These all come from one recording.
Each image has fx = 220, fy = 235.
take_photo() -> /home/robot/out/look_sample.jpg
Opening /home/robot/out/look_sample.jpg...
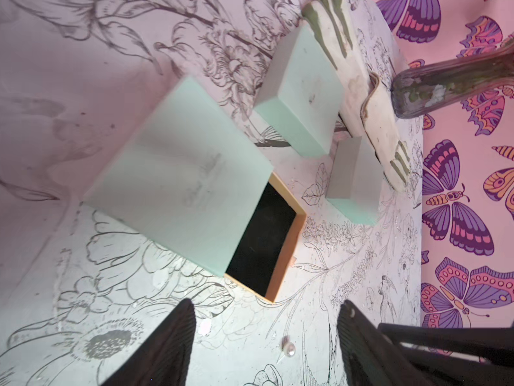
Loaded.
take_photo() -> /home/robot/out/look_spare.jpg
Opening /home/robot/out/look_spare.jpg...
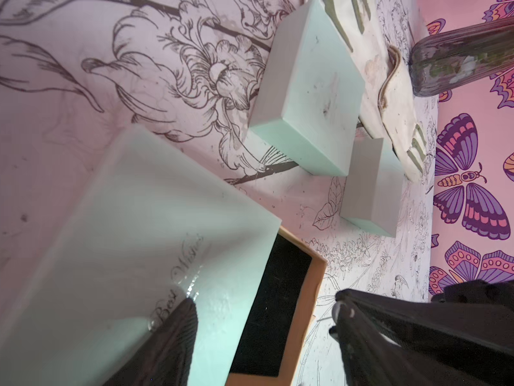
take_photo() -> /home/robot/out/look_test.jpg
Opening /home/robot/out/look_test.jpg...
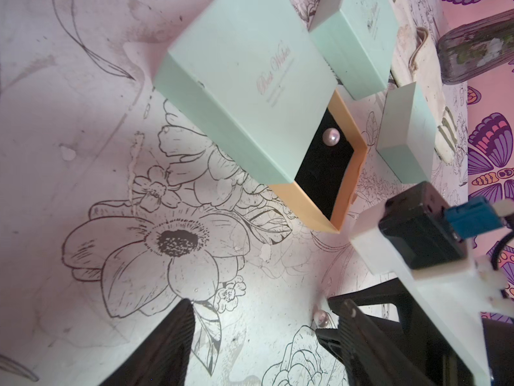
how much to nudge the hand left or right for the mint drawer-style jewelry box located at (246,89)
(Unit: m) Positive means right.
-0.012
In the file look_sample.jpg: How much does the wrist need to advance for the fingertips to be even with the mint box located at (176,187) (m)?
0.054
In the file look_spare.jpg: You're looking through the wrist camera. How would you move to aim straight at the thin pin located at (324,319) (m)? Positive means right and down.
0.063, 0.141
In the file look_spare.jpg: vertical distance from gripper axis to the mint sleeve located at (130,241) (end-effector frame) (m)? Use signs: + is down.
-0.036
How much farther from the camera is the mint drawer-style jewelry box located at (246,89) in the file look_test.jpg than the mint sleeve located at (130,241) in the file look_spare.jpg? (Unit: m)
0.039
